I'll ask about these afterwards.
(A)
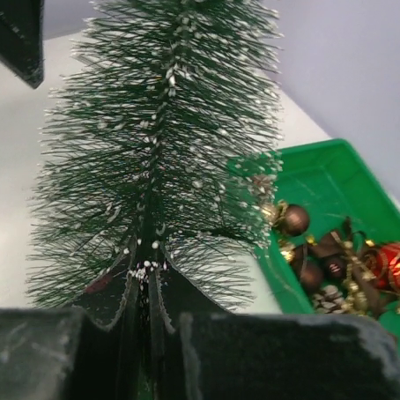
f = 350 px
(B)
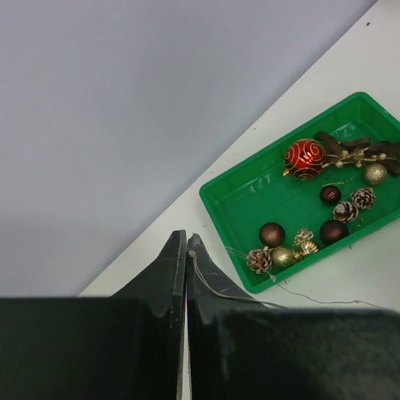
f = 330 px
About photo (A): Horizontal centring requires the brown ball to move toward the left.
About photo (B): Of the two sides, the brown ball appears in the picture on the right.
